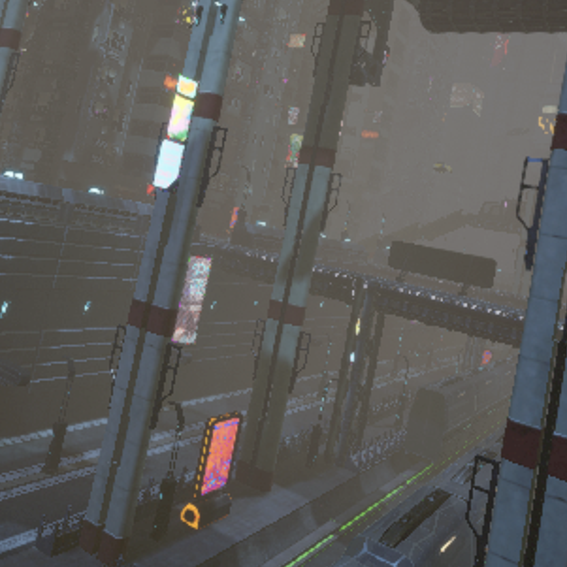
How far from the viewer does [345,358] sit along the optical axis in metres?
40.8

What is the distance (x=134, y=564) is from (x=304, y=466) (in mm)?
17331

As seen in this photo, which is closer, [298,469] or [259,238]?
[298,469]

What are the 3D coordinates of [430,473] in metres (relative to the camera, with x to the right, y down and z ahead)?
(10.80, 13.28, 46.52)

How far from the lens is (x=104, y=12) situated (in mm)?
46060

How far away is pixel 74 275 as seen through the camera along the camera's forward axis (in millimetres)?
36649

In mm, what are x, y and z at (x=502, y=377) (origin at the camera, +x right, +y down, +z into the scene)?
(21785, 8781, 61526)

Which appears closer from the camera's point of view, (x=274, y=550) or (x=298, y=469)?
(x=274, y=550)

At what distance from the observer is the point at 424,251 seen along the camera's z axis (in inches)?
1720

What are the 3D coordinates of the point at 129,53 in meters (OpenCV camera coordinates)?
(-13.56, -20.40, 50.83)

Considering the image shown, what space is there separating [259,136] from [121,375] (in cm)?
4753

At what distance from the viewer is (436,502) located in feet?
81.7

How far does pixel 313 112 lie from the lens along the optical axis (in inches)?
1334

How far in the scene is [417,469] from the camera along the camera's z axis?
44544 mm

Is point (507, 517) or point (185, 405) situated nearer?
point (507, 517)

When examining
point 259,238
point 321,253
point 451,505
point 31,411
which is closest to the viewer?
point 451,505

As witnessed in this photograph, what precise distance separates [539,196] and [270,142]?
55.8 m

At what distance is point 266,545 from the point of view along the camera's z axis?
3138cm

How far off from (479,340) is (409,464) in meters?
23.1

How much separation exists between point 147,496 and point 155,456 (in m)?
7.15

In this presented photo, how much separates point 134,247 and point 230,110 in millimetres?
28995

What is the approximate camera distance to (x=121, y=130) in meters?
52.4

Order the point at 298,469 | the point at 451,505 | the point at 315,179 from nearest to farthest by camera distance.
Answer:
1. the point at 451,505
2. the point at 315,179
3. the point at 298,469
